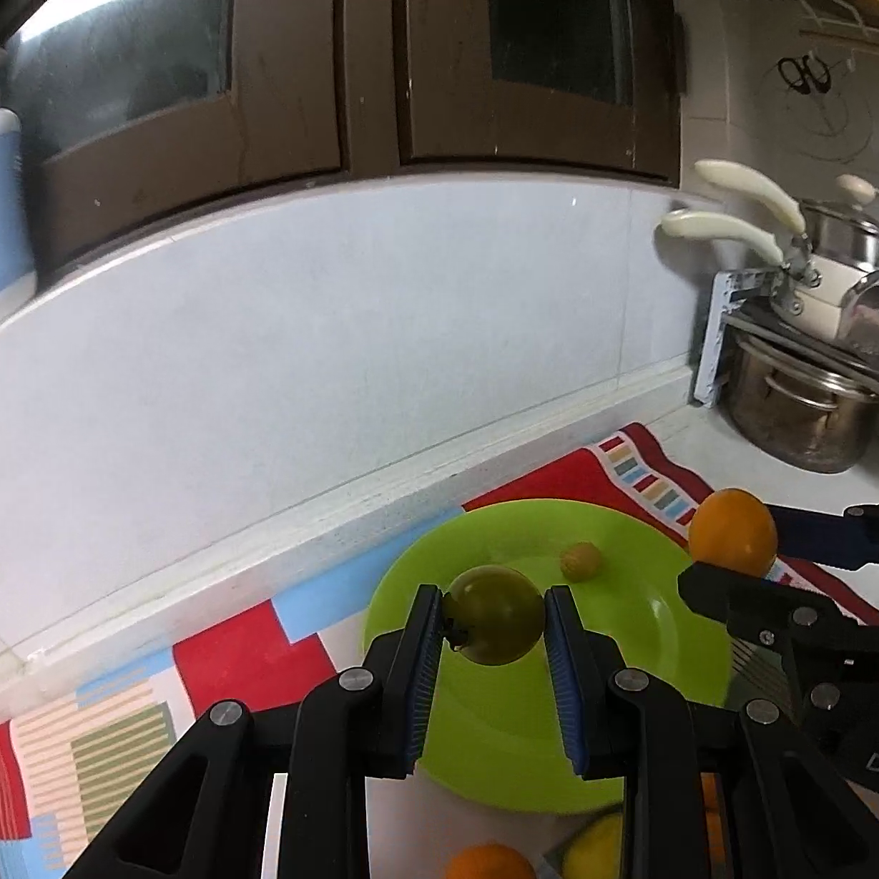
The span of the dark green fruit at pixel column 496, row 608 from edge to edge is 2.5cm.
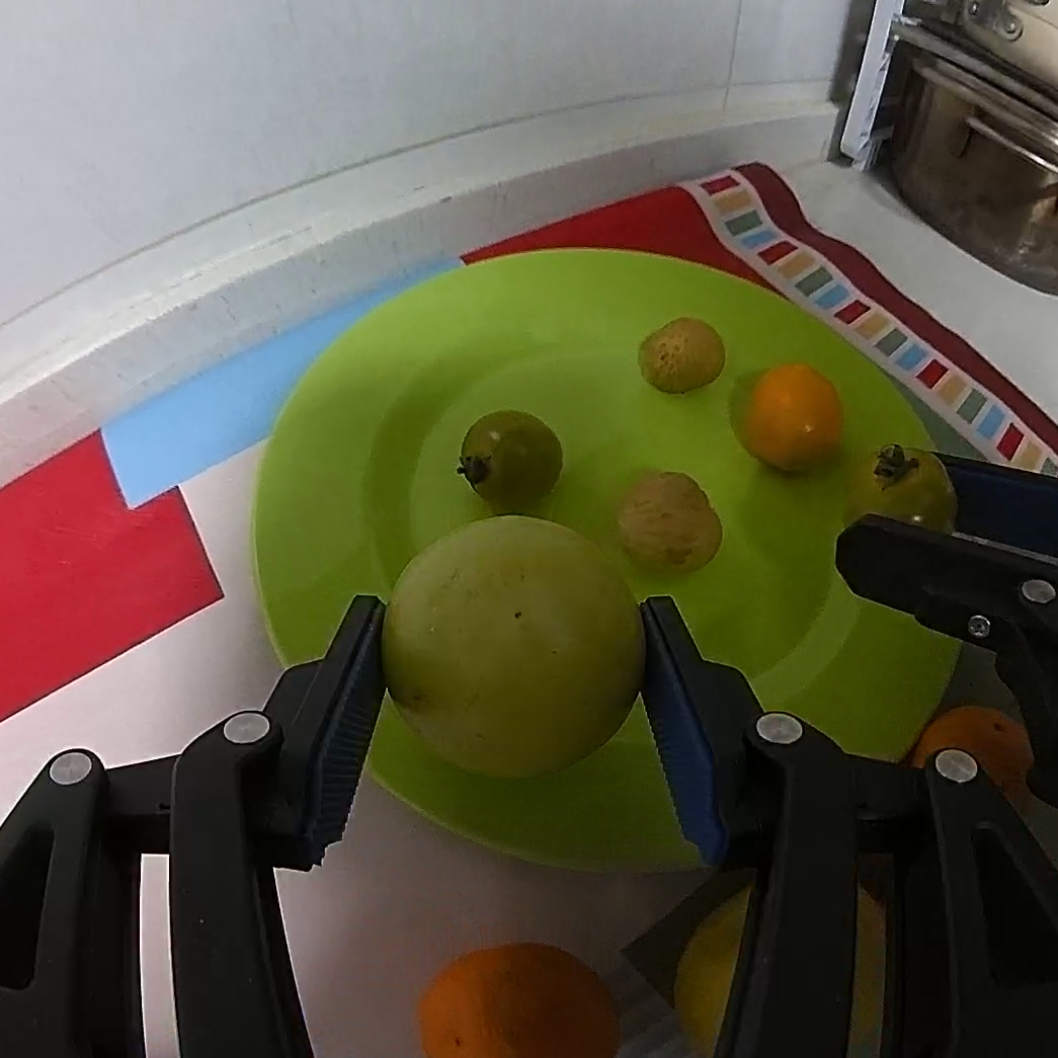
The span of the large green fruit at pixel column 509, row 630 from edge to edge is 4.4cm.
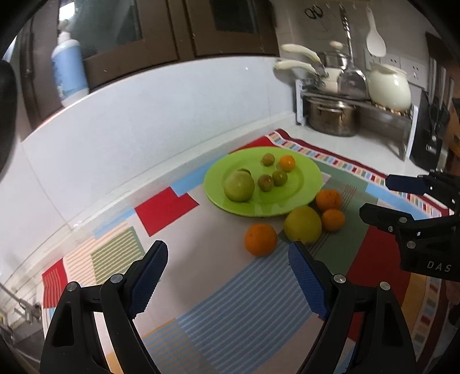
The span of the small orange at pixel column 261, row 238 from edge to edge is 4.0cm.
